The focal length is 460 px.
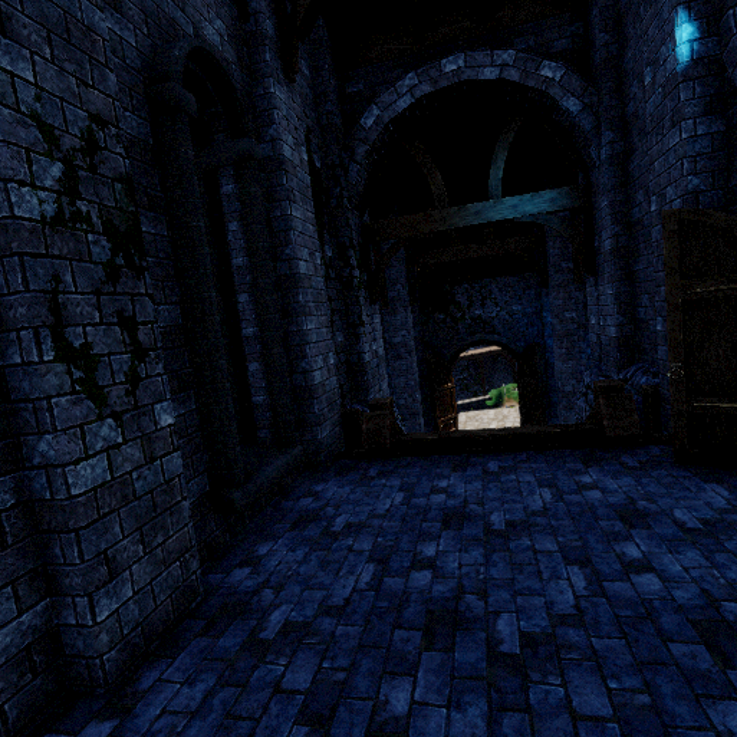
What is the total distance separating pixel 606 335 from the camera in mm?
8399

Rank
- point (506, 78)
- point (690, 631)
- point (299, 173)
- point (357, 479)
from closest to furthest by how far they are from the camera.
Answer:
point (690, 631)
point (357, 479)
point (299, 173)
point (506, 78)

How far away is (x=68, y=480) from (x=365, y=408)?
21.9ft

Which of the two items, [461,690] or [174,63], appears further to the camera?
[174,63]

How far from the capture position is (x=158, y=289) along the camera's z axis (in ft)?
12.3

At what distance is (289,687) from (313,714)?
0.82ft

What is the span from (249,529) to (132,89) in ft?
13.2

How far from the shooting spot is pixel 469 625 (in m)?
2.80

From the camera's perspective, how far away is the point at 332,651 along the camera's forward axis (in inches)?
107

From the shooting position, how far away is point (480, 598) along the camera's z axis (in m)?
3.05

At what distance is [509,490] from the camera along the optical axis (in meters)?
4.79

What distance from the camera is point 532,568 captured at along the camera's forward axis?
3333mm

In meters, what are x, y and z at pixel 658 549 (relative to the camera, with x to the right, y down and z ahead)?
(2.14, 1.34, 3.38)

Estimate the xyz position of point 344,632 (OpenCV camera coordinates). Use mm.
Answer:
(-154, 1669, 2865)

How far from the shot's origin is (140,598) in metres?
2.85

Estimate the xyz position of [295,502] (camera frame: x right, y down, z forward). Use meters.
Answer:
(-0.83, 1.52, 5.19)

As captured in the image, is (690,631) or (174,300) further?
(174,300)

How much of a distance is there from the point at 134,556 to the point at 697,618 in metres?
3.37

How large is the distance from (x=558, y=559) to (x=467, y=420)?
17922 mm

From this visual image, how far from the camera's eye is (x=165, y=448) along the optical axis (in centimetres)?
322

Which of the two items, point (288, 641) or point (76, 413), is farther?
point (288, 641)

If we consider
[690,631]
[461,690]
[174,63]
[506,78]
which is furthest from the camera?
[506,78]

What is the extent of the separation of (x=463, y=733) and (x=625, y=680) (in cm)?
87
